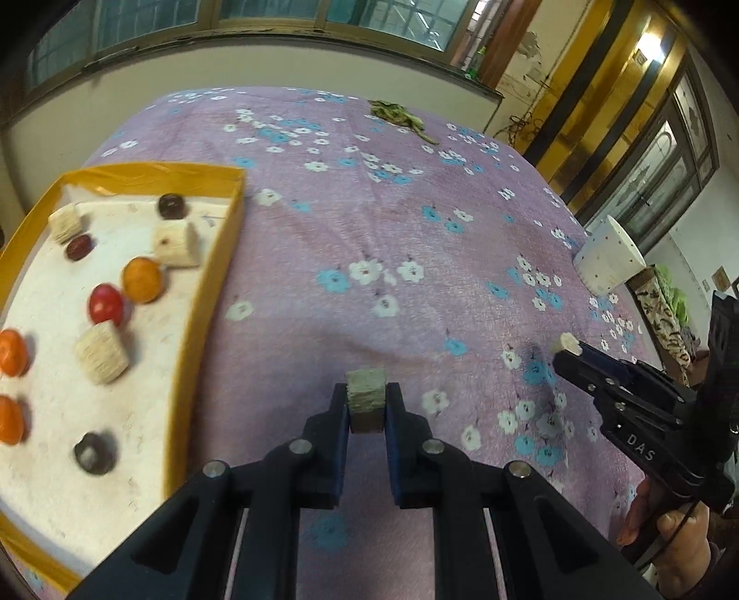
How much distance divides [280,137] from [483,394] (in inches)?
14.57

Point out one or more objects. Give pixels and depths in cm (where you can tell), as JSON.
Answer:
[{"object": "red fruit", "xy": [106, 303]}, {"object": "yellow-rimmed tray", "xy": [203, 296], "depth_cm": 14.0}]

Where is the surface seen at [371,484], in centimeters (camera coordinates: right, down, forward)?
(0.4, 9.6, 14.3)

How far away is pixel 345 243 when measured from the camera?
230 mm

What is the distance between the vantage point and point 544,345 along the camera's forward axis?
241 millimetres

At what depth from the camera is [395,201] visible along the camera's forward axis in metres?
0.281

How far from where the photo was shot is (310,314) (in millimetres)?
189

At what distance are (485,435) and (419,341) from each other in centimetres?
8.5

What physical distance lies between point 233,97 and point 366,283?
0.440 meters

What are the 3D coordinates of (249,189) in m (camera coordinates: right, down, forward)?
(-0.109, -0.121, 0.233)

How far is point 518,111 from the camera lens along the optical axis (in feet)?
3.351

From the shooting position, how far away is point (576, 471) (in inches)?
6.90

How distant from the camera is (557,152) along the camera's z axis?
0.971 meters

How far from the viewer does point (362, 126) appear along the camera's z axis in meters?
0.388

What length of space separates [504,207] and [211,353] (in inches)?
16.43

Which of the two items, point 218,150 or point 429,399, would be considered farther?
point 218,150

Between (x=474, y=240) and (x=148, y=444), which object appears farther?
(x=474, y=240)
